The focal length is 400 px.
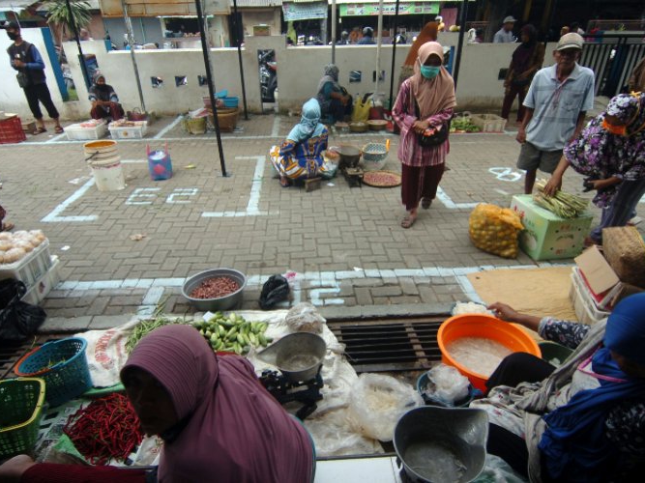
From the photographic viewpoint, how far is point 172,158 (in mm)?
8527

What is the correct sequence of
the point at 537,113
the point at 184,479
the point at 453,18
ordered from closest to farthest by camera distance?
1. the point at 184,479
2. the point at 537,113
3. the point at 453,18

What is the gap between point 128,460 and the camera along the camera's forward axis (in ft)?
8.62

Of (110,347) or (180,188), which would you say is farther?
(180,188)

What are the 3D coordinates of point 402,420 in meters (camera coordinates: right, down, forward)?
(0.46, 1.03, 2.30)

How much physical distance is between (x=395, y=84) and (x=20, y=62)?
9447mm

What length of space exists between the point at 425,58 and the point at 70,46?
10.6 m

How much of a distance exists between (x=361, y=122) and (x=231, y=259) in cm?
653

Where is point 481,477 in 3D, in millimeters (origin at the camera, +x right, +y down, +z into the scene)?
(821, 1227, 2091)

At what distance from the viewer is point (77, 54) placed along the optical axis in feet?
35.7

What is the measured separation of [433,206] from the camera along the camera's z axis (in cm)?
635

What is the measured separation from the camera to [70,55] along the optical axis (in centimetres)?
1081

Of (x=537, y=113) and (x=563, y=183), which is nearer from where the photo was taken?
(x=537, y=113)

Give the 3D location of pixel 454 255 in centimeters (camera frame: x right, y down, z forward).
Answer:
(163, 17, 501)

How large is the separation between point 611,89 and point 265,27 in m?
10.3

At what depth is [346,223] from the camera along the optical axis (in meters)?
5.80

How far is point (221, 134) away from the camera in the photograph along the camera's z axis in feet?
33.2

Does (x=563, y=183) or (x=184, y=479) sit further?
(x=563, y=183)

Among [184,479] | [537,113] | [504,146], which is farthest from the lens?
[504,146]

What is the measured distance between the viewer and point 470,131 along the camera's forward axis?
33.5 feet

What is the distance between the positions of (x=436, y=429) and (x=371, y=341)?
54.5 inches

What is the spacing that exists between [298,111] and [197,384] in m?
11.1

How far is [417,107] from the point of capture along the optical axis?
509cm
